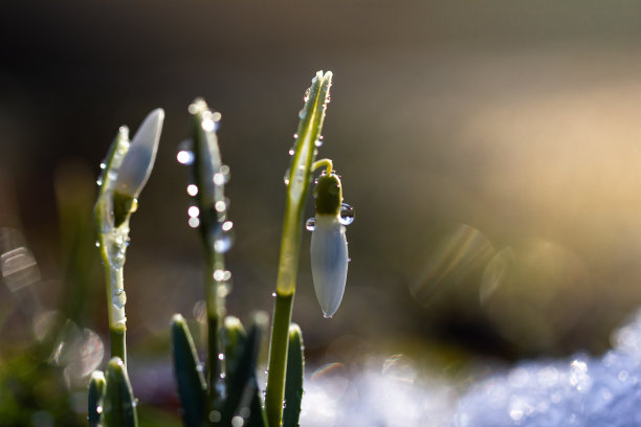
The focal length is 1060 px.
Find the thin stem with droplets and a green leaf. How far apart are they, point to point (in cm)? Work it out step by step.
Thin stem with droplets: at (113, 244), depth: about 19.8 cm
Green leaf: at (234, 343), depth: about 19.3 cm
Difference across the image: about 2.9 cm
Depth difference = 19.8 - 19.3 = 0.5 cm
Straight-line distance = sqrt(difference across the image^2 + depth difference^2) = sqrt(2.9^2 + 0.5^2) = 2.9 cm
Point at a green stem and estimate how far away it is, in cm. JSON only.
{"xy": [213, 326], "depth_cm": 17.4}
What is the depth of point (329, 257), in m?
0.199
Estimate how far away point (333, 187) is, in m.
0.198
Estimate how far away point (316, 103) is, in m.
0.186
